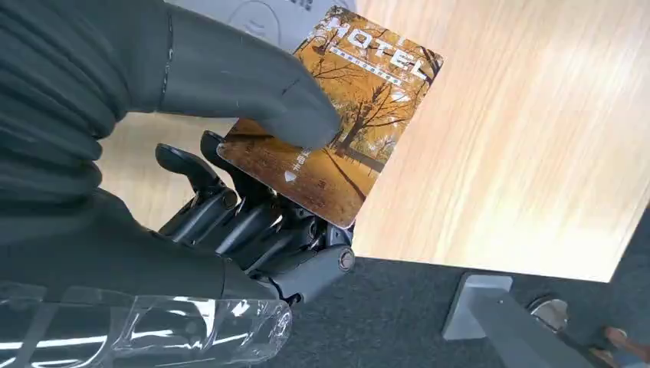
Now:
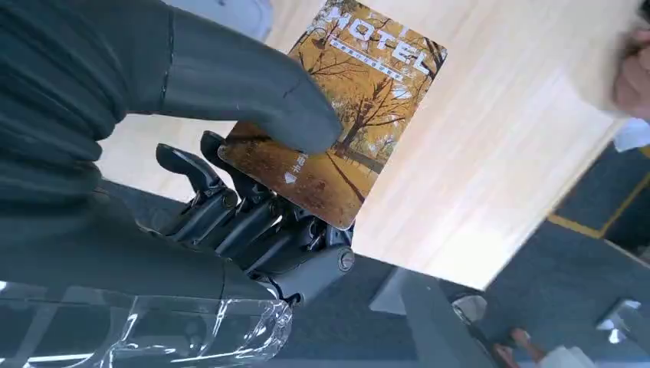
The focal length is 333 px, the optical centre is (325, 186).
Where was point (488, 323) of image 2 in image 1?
[576, 327]
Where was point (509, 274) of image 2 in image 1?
hidden
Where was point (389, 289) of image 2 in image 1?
[460, 311]
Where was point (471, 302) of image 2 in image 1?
[548, 308]
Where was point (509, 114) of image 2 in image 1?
[599, 72]
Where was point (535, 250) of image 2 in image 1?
hidden
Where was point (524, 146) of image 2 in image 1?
[621, 104]
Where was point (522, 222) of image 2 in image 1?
[635, 192]
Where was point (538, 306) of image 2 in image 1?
[625, 296]
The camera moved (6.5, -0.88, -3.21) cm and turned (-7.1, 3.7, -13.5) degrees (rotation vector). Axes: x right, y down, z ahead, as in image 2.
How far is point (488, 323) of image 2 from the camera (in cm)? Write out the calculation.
In image 1: (576, 327)
Lens distortion: small
With the camera's turn undone = (576, 327) rotated by (7.1, -3.7, 13.5) degrees = (501, 323)
Shift in x = 501 - 488 = 13 px
Pixels from centre = 501 - 325 = 176 px
Depth = (focal length * move right - pixels from centre * move ahead) / shift = (333 * 6.5 - 176 * (-3.21)) / 13 = (2164.5 - (-564.96)) / 13 = 2729.46 / 13 = 210.0 cm
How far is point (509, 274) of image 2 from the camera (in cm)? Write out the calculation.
In image 1: hidden, so can't triangulate
Depth ≈ 189.7 cm
